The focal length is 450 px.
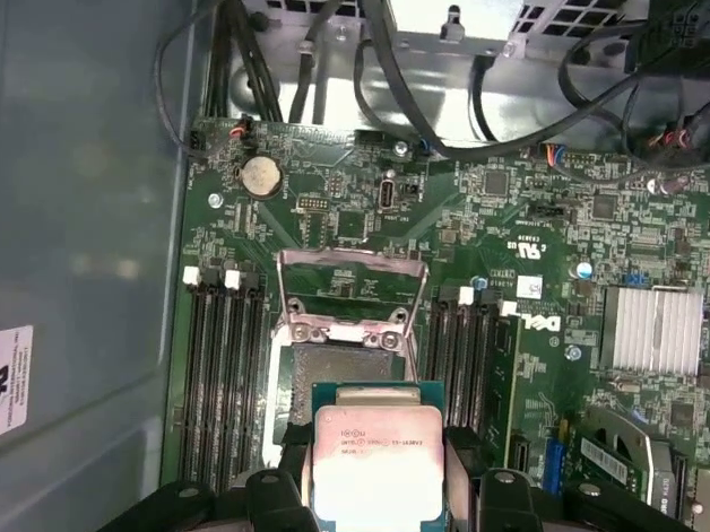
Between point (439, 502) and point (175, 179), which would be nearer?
point (439, 502)

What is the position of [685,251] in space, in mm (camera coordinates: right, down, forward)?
(176, -8, 236)

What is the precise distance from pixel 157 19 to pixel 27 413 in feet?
0.54

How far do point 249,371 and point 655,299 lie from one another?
0.21m

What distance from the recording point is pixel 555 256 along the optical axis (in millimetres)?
236

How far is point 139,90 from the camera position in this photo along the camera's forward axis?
0.603 feet

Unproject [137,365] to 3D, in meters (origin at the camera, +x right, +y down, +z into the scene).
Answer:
(-0.100, 0.046, 0.204)

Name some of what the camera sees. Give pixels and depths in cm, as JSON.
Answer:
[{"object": "cpu", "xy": [378, 461], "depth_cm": 14.0}, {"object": "socket", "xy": [338, 362], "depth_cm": 23.2}]

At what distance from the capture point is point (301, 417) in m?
0.23

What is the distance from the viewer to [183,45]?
22.2 centimetres

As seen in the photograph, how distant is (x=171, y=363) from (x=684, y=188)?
0.29 metres

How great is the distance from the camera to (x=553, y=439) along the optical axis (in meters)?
0.23

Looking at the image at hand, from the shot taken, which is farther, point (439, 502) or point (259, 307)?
point (259, 307)

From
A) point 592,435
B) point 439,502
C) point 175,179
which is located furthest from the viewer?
point 175,179

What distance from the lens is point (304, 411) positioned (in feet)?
0.76

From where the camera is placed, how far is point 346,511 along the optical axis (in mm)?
141

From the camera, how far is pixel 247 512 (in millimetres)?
98

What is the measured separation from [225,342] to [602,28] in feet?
0.84
